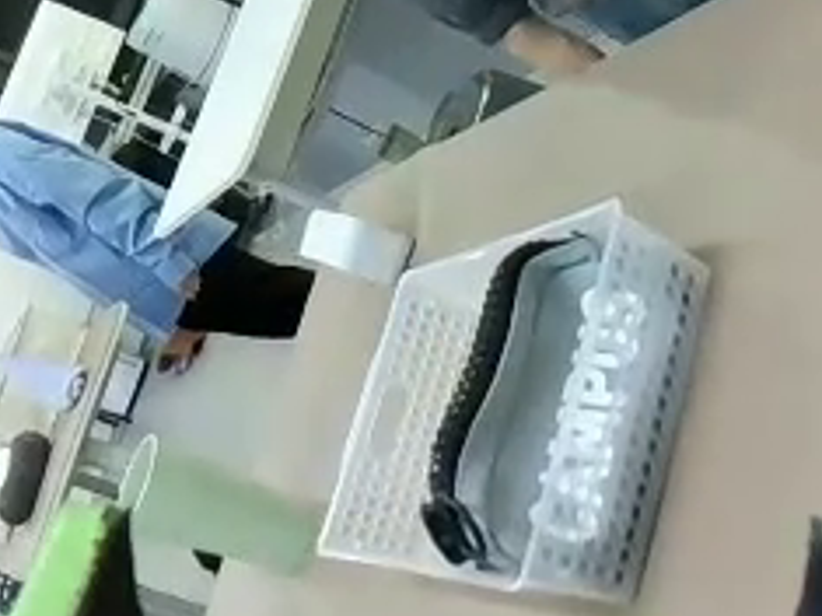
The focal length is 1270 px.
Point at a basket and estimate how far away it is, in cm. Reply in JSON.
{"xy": [603, 481], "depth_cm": 63.5}
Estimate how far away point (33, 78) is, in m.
4.100
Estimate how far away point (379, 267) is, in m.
1.125
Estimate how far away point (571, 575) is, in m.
0.609
